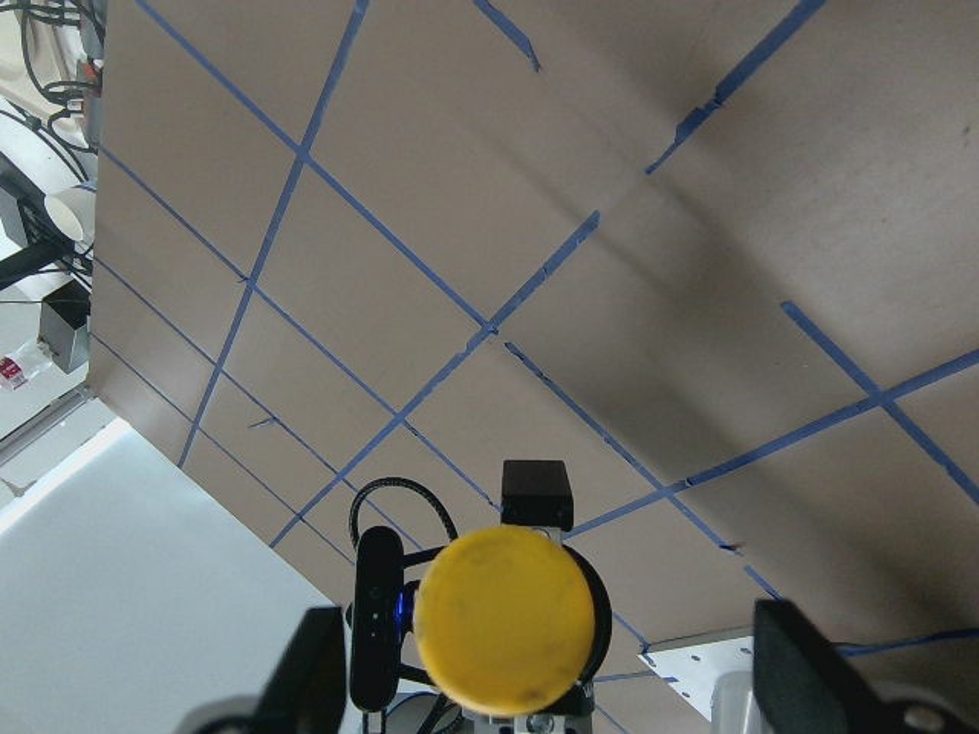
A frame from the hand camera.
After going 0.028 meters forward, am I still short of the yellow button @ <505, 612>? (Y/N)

N

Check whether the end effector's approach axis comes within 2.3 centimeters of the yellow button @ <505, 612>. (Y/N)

Y

